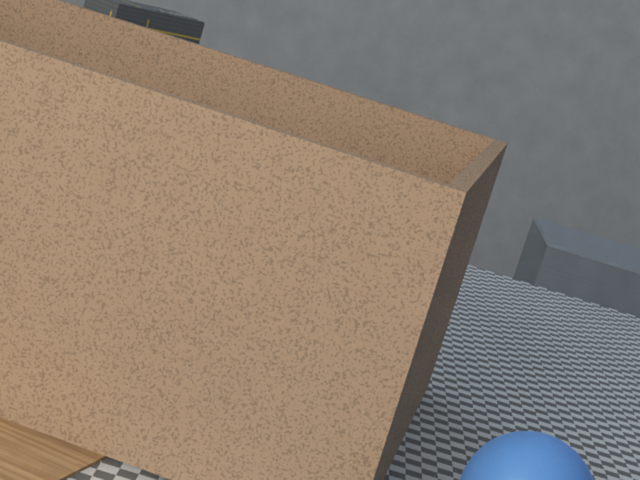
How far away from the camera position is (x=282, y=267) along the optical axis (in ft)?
2.074

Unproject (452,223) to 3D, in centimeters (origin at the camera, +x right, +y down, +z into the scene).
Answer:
(5.8, -0.7, 61.5)

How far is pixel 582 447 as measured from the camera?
3.001 ft

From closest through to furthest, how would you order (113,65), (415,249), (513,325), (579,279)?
(415,249)
(113,65)
(513,325)
(579,279)

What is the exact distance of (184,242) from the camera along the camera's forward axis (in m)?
0.639

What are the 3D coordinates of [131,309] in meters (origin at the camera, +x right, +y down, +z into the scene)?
(-0.086, 0.032, 0.649)

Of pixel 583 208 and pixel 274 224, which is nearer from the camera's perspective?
pixel 274 224

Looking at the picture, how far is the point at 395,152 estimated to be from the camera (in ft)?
2.984

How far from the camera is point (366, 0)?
4.452 metres

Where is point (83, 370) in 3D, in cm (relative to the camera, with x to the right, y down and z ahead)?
(-11.0, 6.1, 65.7)

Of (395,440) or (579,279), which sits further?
(579,279)

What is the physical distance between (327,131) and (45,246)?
304mm

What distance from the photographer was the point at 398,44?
452.0 cm

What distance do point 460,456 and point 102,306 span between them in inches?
10.52

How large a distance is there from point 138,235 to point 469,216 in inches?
6.86

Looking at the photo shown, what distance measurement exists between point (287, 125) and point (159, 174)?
291 mm

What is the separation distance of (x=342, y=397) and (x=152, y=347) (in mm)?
91

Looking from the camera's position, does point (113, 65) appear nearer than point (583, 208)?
Yes

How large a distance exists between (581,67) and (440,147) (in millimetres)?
3932

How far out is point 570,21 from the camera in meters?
4.663

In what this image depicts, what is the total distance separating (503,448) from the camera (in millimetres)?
662

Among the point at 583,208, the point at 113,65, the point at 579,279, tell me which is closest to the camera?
the point at 113,65

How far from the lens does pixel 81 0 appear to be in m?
4.210
